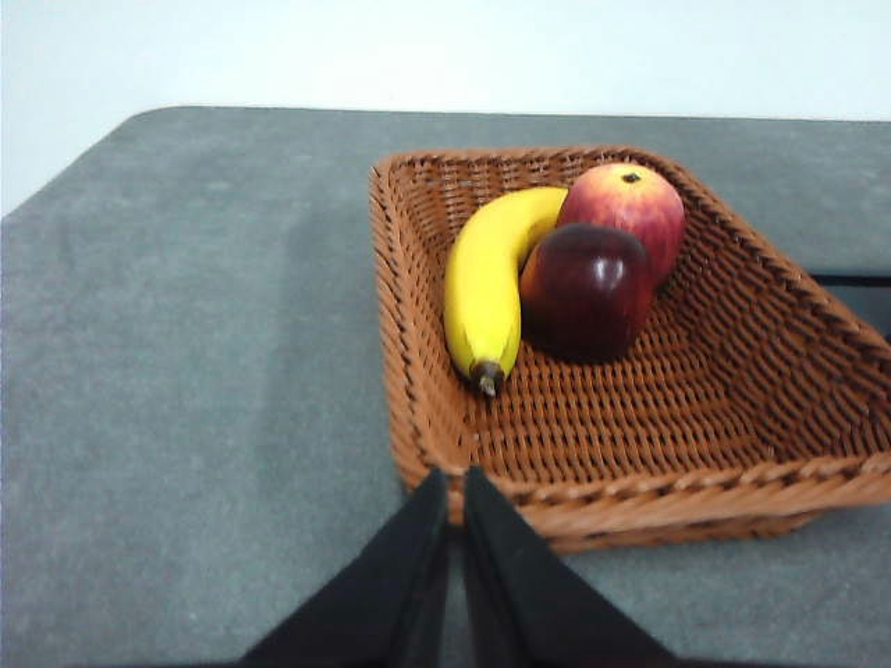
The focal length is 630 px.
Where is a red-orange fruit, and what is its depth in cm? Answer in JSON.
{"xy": [627, 209], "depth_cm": 32.5}
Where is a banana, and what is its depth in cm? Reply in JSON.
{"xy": [487, 279], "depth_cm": 30.9}
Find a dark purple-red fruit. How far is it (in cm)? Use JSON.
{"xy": [588, 288], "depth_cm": 28.8}
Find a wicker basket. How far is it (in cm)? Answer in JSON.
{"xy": [668, 461], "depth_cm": 26.8}
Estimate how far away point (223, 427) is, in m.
0.290
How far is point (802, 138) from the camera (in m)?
0.662
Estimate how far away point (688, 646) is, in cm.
21.2
